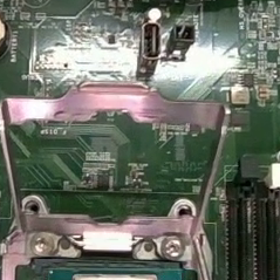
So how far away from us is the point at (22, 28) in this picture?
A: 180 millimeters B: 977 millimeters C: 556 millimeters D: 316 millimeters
A
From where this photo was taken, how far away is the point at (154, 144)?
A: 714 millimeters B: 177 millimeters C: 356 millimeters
B
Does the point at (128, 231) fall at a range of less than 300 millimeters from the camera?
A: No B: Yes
B
